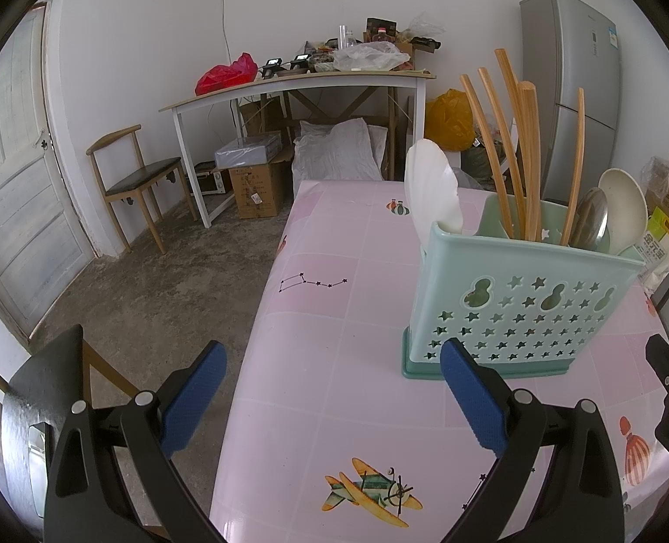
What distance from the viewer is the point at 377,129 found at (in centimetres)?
136.8

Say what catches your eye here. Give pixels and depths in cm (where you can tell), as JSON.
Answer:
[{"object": "cream ladle", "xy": [625, 210]}, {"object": "pink checked oilcloth", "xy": [333, 297], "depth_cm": 29.0}, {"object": "grey refrigerator", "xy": [593, 64]}, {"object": "white plastic rice paddle", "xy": [433, 188], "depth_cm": 12.8}, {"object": "wooden chair", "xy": [132, 184], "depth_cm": 101.2}, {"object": "steel spoon", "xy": [590, 218]}]

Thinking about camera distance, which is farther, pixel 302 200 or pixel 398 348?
pixel 302 200

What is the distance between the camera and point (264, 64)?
5.614 feet

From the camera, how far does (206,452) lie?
54.2cm

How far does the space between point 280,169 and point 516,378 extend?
1.409 meters

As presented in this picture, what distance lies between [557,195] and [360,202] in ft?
5.854

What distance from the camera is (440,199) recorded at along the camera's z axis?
0.414 feet

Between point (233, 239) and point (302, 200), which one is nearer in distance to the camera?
point (302, 200)

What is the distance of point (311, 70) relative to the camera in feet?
3.311

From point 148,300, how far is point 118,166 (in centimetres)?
91.2

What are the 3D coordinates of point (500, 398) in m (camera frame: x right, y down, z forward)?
(0.048, 0.037, 0.060)

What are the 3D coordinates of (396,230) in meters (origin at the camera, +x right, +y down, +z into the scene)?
(0.091, -0.061, 0.384)

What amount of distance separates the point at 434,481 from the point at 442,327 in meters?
0.119

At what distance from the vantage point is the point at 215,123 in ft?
5.863

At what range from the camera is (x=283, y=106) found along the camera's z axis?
186.4 centimetres

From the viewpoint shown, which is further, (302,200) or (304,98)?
(304,98)

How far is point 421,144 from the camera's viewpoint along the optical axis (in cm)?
13.2
